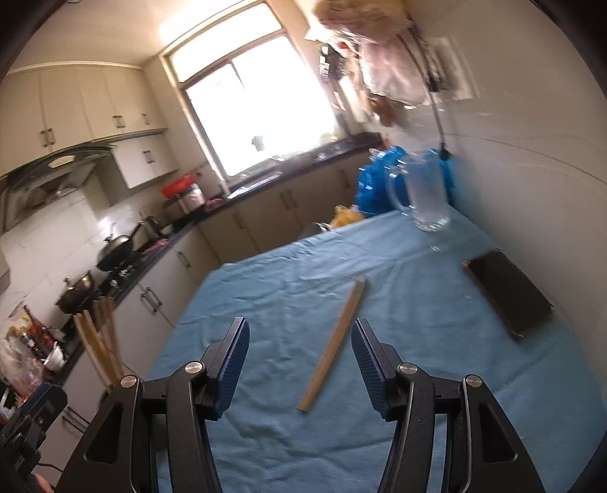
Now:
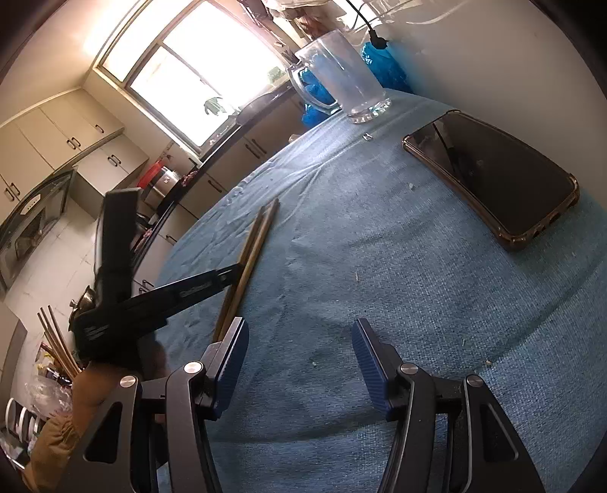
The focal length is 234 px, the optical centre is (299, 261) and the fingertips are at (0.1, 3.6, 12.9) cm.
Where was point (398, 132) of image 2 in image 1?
[459, 253]
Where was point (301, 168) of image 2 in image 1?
[378, 254]
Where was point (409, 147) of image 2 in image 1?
[467, 270]
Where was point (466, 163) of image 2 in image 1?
[500, 291]
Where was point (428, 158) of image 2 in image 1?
[480, 282]
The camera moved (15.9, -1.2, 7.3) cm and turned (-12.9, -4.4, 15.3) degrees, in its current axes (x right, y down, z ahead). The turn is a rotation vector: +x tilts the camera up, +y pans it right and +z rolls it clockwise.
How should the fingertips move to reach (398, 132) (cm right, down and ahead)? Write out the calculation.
In image 1: (459, 253)
Lens distortion: too large to triangulate
Depth ≈ 21.9 cm
Right of the camera ≈ 11.4 cm
Down from the camera ≈ -14.8 cm
From the fingertips = (right, down, depth) - fingertips = (11.4, -14.8, 21.9) - (0.1, 3.6, 12.9) = (11.3, -18.4, 9.0) cm
Is that point where the fingertips would close? no
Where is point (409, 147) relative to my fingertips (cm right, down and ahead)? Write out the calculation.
In image 1: (467, 270)
Lens distortion: too large to triangulate
Depth ≈ 18.1 cm
Right of the camera ≈ 10.3 cm
Down from the camera ≈ -10.6 cm
From the fingertips = (right, down, depth) - fingertips = (10.3, -10.6, 18.1) - (0.1, 3.6, 12.9) = (10.2, -14.2, 5.2) cm
Is that point where the fingertips would close? no
